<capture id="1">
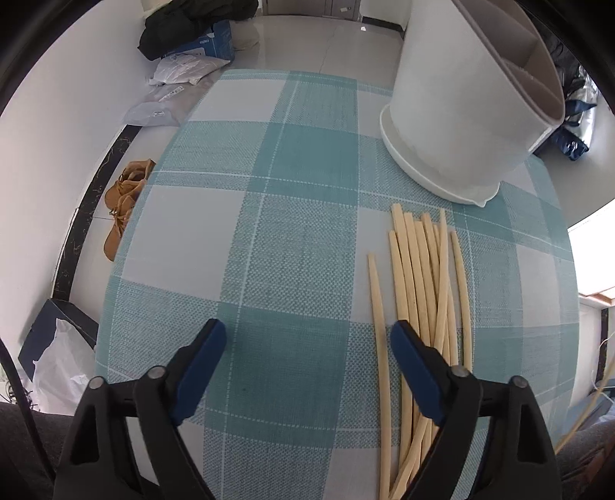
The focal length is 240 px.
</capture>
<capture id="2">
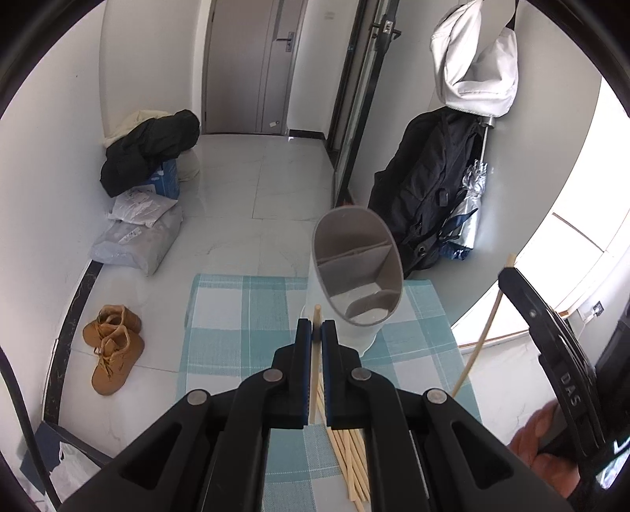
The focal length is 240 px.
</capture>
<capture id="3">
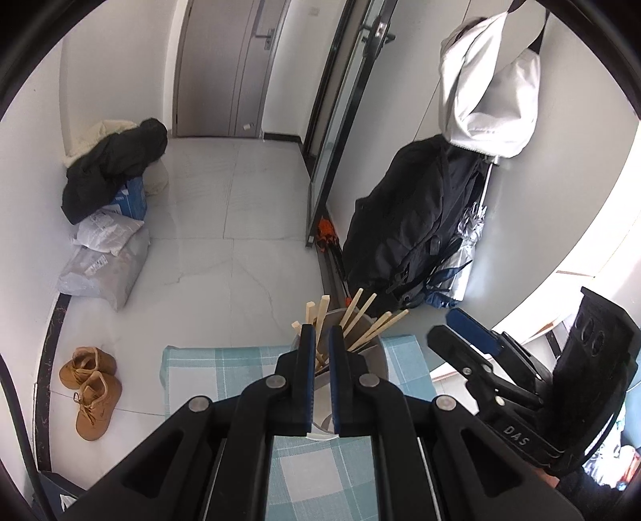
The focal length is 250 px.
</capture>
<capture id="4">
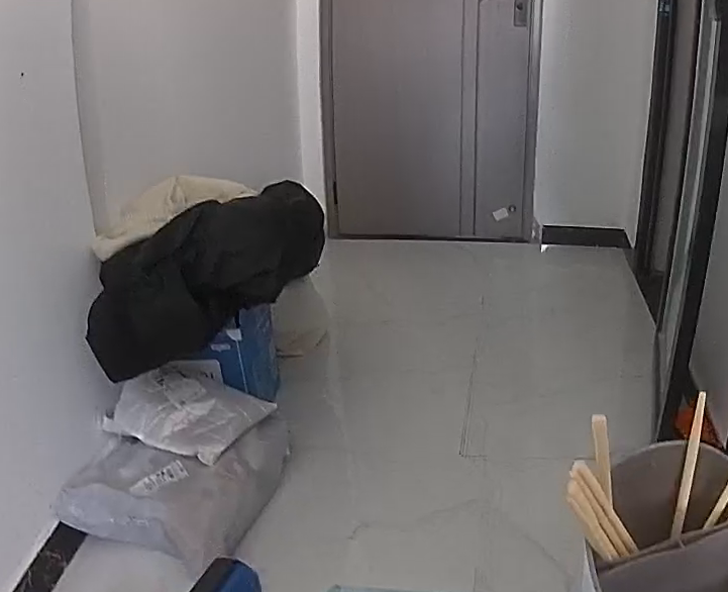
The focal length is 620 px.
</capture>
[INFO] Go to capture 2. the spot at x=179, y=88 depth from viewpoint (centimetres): 131.4
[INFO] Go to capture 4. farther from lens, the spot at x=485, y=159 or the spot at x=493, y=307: spot at x=485, y=159
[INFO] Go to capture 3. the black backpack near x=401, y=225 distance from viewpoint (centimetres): 42.5
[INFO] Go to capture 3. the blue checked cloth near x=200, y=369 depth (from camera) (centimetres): 31.6
